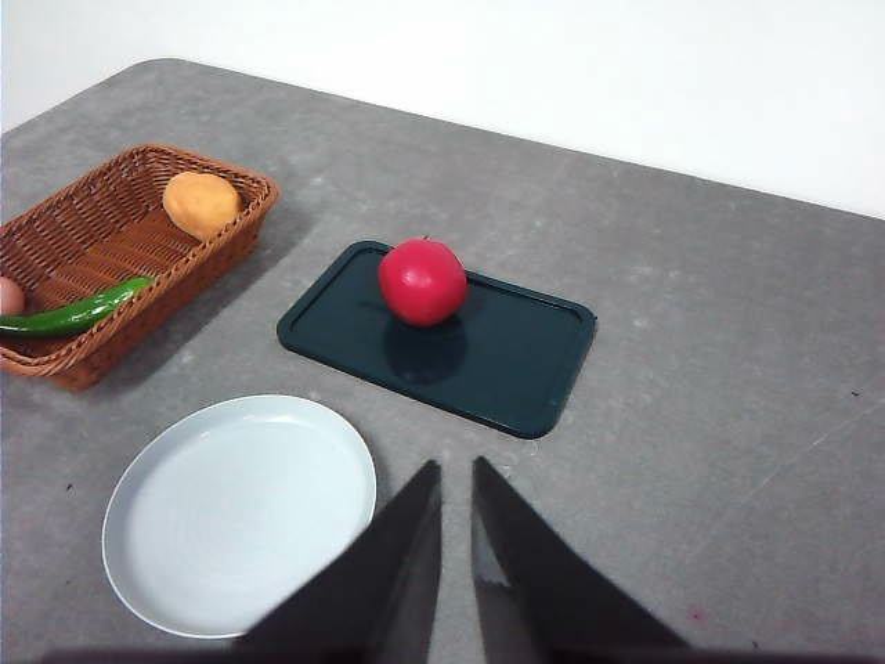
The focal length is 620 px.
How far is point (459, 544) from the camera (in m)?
0.438
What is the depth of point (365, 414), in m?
0.513
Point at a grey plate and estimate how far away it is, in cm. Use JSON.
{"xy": [238, 513], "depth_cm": 44.5}
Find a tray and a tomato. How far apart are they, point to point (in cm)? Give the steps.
Tray: at (512, 363), depth ≈ 54.7 cm
Tomato: at (422, 281), depth ≈ 52.8 cm
Offset in the image plane ≈ 10.5 cm
Depth offset = 54.7 − 52.8 = 1.9 cm
Total distance = √(offset in the image plane² + depth offset²) = √(10.5² + 1.9²) = 10.7 cm
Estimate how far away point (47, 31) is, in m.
1.005
